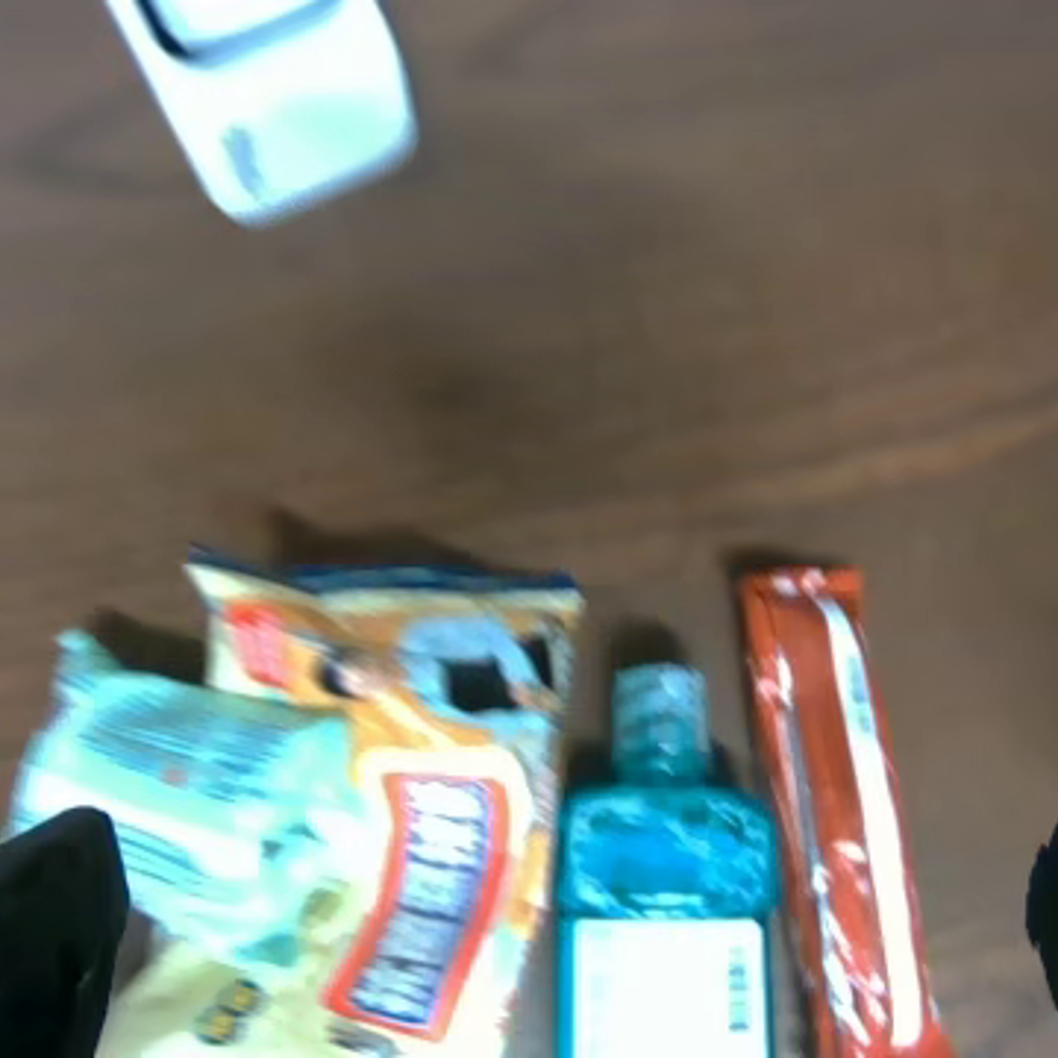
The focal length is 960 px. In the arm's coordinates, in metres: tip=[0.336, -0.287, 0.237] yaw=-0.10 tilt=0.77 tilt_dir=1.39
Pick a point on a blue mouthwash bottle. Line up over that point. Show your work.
Blue mouthwash bottle: pixel (665, 836)
Going straight down, the gripper lands at: (512, 849)
Offset right in the image ≈ 0.048 m
Offset up in the image ≈ 0.005 m
Image right, in the arm's axes = (cos(yaw), sin(yaw)) = (cos(-0.10), sin(-0.10)) = (0.995, -0.100)
Image up, in the arm's axes = (-sin(yaw), cos(yaw)) = (0.100, 0.995)
Move = offset right * image right + offset up * image up = 0.048 * (0.995, -0.100) + 0.005 * (0.100, 0.995) = (0.048, 0.000) m
Target = tip + move = (0.336, -0.287) + (0.048, 0.000) = (0.384, -0.287) m
Distance to move = sqrt(0.048^2 + 0.000^2) = 0.048 m
Lined up already (within 0.02 m)? 0.048 >= 0.02, so no
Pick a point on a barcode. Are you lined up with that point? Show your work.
Barcode: pixel (736, 953)
Going straight down, the gripper lands at: (512, 849)
Offset right in the image ≈ 0.069 m
Offset up in the image ≈ -0.030 m
Image right, in the arm's axes = (cos(yaw), sin(yaw)) = (cos(-0.10), sin(-0.10)) = (0.995, -0.100)
Image up, in the arm's axes = (-sin(yaw), cos(yaw)) = (0.100, 0.995)
Move = offset right * image right + offset up * image up = 0.069 * (0.995, -0.100) + (-0.030) * (0.100, 0.995) = (0.066, -0.037) m
Target = tip + move = (0.336, -0.287) + (0.066, -0.037) = (0.402, -0.324) m
Distance to move = sqrt(0.066^2 + (-0.037)^2) = 0.076 m
Lined up (within 0.02 m)? 0.076 >= 0.02, so no
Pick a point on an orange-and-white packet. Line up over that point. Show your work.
Orange-and-white packet: pixel (853, 915)
Going straight down, the gripper lands at: (512, 849)
Offset right in the image ≈ 0.111 m
Offset up in the image ≈ -0.019 m
Image right, in the arm's axes = (cos(yaw), sin(yaw)) = (cos(-0.10), sin(-0.10)) = (0.995, -0.100)
Image up, in the arm's axes = (-sin(yaw), cos(yaw)) = (0.100, 0.995)
Move = offset right * image right + offset up * image up = 0.111 * (0.995, -0.100) + (-0.019) * (0.100, 0.995) = (0.109, -0.030) m
Target = tip + move = (0.336, -0.287) + (0.109, -0.030) = (0.445, -0.317) m
Distance to move = sqrt(0.109^2 + (-0.030)^2) = 0.113 m
Lined up already (within 0.02 m)? 0.113 >= 0.02, so no
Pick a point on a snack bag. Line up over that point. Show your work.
Snack bag: pixel (409, 650)
Going straight down, the gripper lands at: (512, 849)
Offset right in the image ≈ -0.034 m
Offset up in the image ≈ 0.059 m
Image right, in the arm's axes = (cos(yaw), sin(yaw)) = (cos(-0.10), sin(-0.10)) = (0.995, -0.100)
Image up, in the arm's axes = (-sin(yaw), cos(yaw)) = (0.100, 0.995)
Move = offset right * image right + offset up * image up = -0.034 * (0.995, -0.100) + 0.059 * (0.100, 0.995) = (-0.028, 0.062) m
Target = tip + move = (0.336, -0.287) + (-0.028, 0.062) = (0.308, -0.225) m
Distance to move = sqrt((-0.028)^2 + 0.062^2) = 0.068 m
Lined up already (within 0.02 m)? 0.068 >= 0.02, so no
